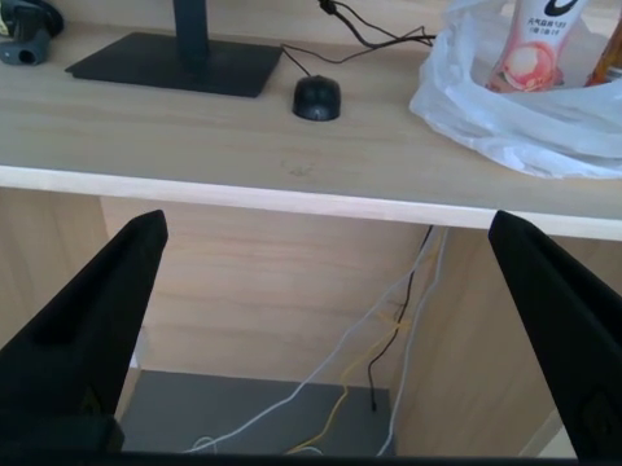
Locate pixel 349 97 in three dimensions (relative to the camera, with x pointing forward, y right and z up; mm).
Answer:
(507, 46, 160)

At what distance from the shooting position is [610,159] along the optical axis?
35.3 cm

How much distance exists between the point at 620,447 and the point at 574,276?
3.8 cm

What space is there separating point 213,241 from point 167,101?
0.527 meters

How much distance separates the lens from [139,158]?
336 millimetres

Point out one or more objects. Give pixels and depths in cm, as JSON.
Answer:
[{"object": "bag", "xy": [573, 110], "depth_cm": 32.9}, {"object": "counter", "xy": [391, 184], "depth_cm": 34.0}]

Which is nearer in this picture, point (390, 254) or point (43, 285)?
point (43, 285)

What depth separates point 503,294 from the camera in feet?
2.118

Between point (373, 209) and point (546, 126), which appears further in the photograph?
point (546, 126)

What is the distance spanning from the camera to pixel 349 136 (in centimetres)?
41.4

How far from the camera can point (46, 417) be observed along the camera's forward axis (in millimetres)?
67

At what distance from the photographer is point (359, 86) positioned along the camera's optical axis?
0.546 meters

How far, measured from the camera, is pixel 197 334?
1.145 m

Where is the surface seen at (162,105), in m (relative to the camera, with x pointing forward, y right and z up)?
(0.436, -0.152, 0.131)

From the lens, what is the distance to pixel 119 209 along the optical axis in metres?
0.895

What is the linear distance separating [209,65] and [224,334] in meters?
0.790

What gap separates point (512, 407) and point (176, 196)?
1.821 ft

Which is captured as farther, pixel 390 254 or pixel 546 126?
pixel 390 254
